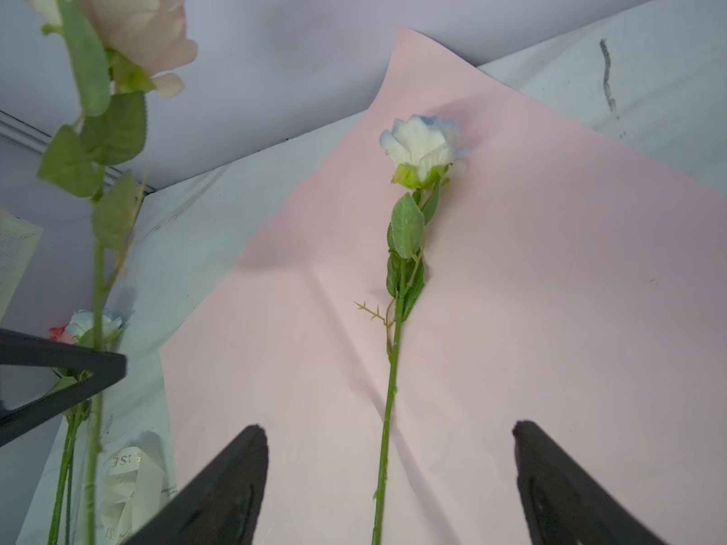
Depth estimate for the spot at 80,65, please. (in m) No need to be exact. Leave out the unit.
0.17

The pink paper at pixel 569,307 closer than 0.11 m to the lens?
No.

